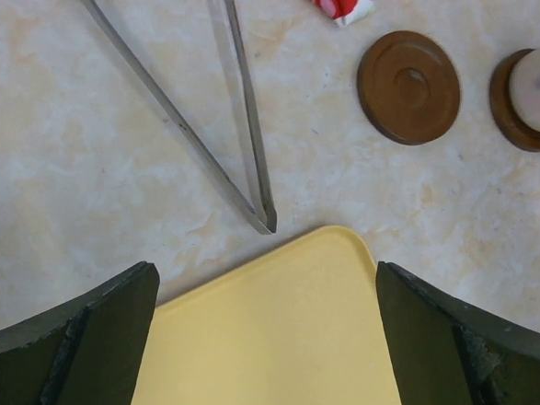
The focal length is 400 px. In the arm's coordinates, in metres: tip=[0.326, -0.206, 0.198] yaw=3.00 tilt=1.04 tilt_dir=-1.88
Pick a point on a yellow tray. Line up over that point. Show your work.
Yellow tray: pixel (265, 370)
Where the gripper would land: (205, 276)
Offset right in the image ≈ 0.049 m
Offset up in the image ≈ -0.076 m
Image right, in the arm's axes = (cos(yaw), sin(yaw)) = (cos(3.00), sin(3.00)) = (-0.990, 0.141)
Image up, in the arm's axes = (-sin(yaw), cos(yaw)) = (-0.141, -0.990)
Move = offset right × image right + offset up × image up = 0.049 × (-0.990, 0.141) + (-0.076) × (-0.141, -0.990) = (-0.038, 0.082) m
Target = tip + move = (0.326, -0.206) + (-0.038, 0.082) = (0.288, -0.124) m
Length of the move = √((-0.038)² + 0.082²) = 0.090 m
Lined up to begin with (within 0.02 m)? 0.090 ≥ 0.02, so no
